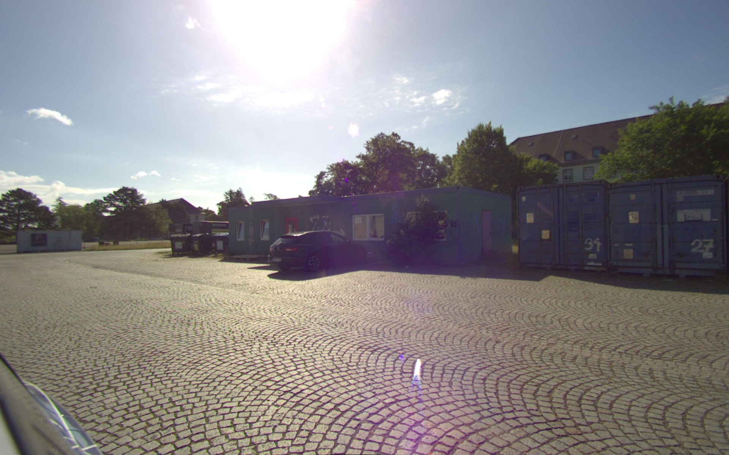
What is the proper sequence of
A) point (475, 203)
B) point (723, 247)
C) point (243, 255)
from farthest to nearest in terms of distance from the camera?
point (243, 255), point (475, 203), point (723, 247)

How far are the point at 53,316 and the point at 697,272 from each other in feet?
48.2

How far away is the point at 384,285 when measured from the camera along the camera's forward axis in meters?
10.7

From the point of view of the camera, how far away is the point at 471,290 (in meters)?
9.42

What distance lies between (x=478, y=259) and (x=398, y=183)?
32671 mm

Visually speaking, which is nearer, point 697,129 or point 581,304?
point 581,304

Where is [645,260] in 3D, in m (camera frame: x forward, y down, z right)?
(10.29, 0.90, 7.79)

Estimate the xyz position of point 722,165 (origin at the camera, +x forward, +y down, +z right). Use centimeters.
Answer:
(2642, -412, 2539)

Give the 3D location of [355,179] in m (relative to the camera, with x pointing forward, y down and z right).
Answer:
(44.96, -5.40, -0.34)

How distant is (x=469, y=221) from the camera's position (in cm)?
1487

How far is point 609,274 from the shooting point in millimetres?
10842

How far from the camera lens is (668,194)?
9968mm

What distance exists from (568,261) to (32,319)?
13.3 meters

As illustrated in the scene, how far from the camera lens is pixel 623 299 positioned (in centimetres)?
760

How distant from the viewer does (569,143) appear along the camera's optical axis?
67.7m

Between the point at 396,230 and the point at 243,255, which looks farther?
the point at 243,255

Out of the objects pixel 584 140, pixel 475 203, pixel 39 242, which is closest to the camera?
pixel 475 203

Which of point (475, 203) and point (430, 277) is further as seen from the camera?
point (475, 203)

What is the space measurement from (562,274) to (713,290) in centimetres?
356

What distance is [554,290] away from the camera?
8.99 meters

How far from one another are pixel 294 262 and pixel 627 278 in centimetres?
1003

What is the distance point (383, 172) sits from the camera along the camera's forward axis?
45.9 meters

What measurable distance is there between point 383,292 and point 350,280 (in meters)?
2.49
